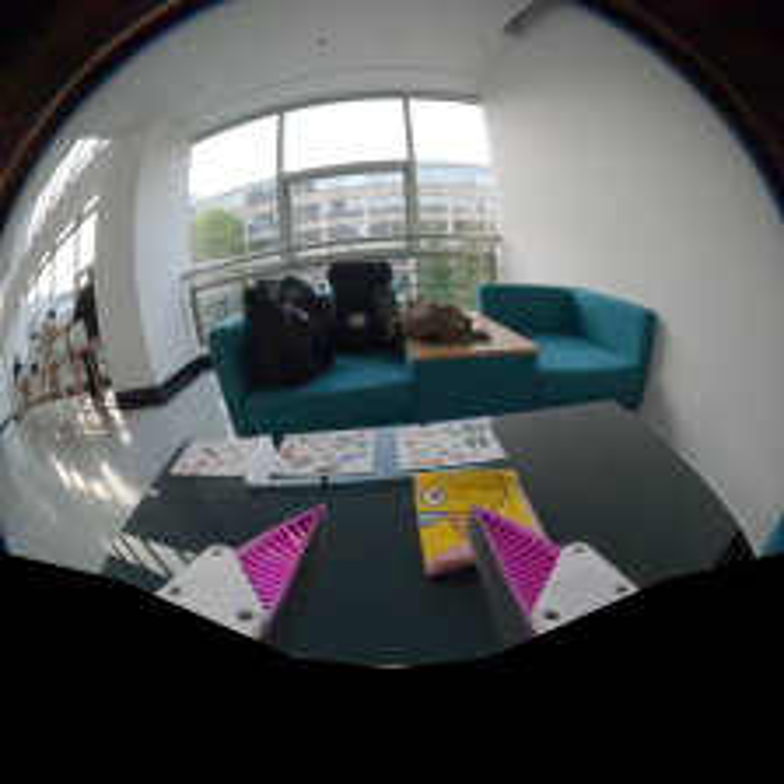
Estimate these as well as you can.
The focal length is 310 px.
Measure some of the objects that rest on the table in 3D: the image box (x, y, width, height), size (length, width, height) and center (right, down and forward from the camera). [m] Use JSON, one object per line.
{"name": "yellow cartoon notebook", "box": [413, 469, 129, 109], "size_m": [0.193, 0.175, 0.038], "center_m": [0.134, 0.183, 0.414]}

